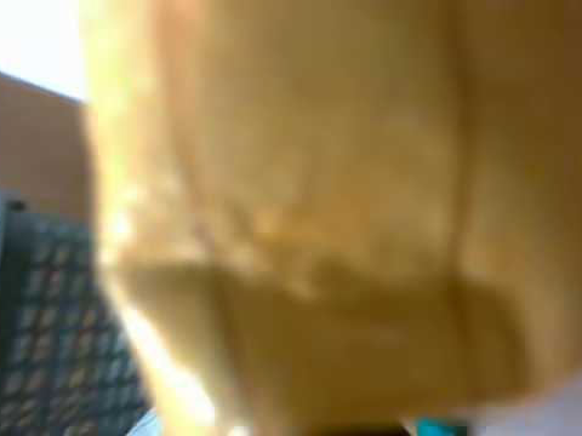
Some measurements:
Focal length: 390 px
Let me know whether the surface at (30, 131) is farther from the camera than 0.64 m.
yes
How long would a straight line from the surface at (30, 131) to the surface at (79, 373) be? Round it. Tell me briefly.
Around 0.66 m, point to point.
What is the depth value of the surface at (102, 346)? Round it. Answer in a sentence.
That's 0.49 m.
